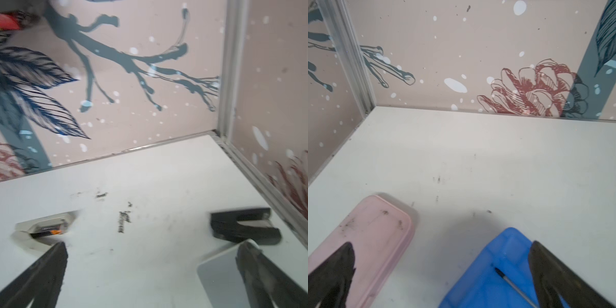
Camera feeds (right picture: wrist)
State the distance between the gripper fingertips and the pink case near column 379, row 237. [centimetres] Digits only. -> 15
